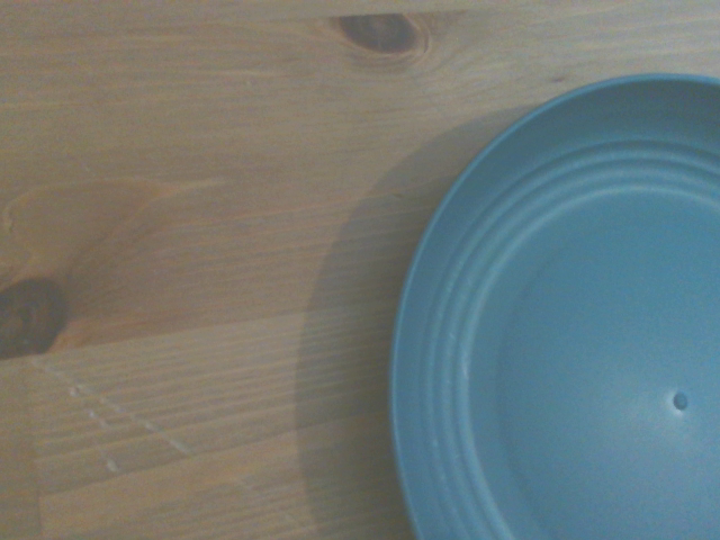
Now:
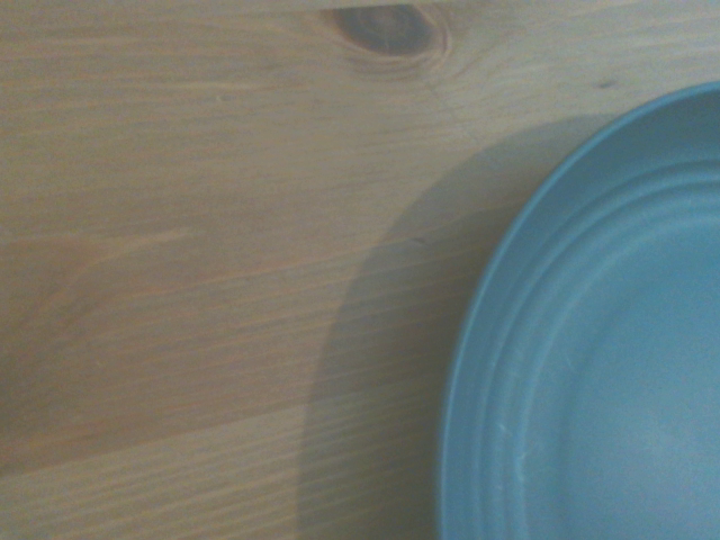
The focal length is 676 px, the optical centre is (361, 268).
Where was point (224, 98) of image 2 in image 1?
[253, 82]
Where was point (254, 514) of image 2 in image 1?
[263, 387]
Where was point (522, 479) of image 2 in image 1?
[466, 376]
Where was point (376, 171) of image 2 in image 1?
[367, 141]
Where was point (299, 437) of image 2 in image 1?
[299, 335]
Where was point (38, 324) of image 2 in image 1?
[113, 241]
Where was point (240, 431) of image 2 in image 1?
[255, 327]
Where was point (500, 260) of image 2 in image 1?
[447, 204]
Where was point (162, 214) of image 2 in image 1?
[204, 167]
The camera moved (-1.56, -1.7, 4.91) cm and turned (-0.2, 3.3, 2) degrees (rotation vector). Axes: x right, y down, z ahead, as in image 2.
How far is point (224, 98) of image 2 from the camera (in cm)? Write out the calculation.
Match in image 1: (253, 82)
Lens distortion: small
Without the rotation = (253, 82) rotated by (0.2, -3.3, -2) degrees = (206, 82)
Parallax in x = 206 - 224 = -18 px
Pixels from centre = 206 - 361 = -155 px
Depth = (focal length * move right - pixels from centre * move ahead) / parallax = (676 * (-1.56) - (-155) * 4.91) / (-18) = (-1054.56 - (-761.05)) / (-18) = -293.51 / (-18) = 16.3 cm
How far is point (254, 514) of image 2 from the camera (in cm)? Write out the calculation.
Match in image 1: (263, 387)
Lens distortion: small
Without the rotation = (263, 387) rotated by (0.2, -3.3, -2) degrees = (227, 390)
Parallax in y = 390 - 514 = -124 px
Pixels from centre = 390 - 268 = 122 px
Depth = (focal length * move down - pixels from centre * move ahead) / parallax = (676 * (-1.7) - 122 * 4.91) / (-124) = (-1149.2 - 599.02) / (-124) = -1748.22 / (-124) = 14.1 cm
